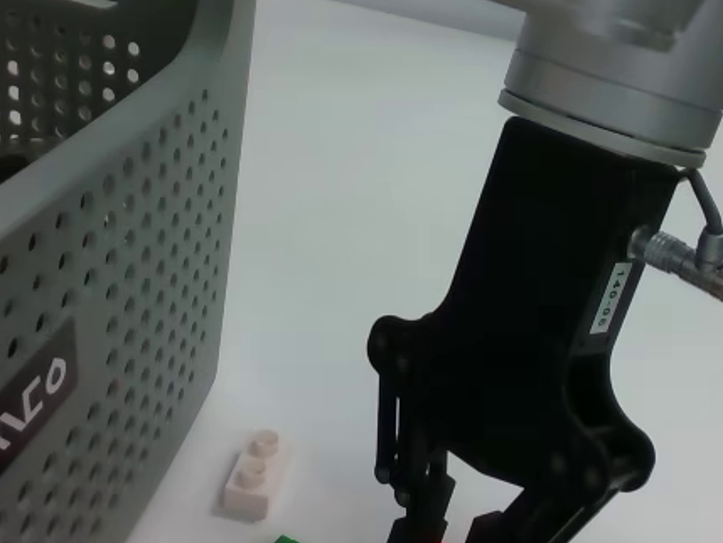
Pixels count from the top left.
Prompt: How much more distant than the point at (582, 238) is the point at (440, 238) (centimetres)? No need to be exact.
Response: 28

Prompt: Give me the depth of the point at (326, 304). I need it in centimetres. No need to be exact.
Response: 46

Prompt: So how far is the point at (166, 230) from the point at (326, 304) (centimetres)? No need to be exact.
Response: 18

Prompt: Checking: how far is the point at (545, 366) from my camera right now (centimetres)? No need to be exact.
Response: 25

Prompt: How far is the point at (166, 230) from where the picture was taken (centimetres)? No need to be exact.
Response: 28

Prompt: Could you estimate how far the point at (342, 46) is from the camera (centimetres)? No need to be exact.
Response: 73

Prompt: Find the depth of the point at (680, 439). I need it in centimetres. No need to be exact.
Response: 41

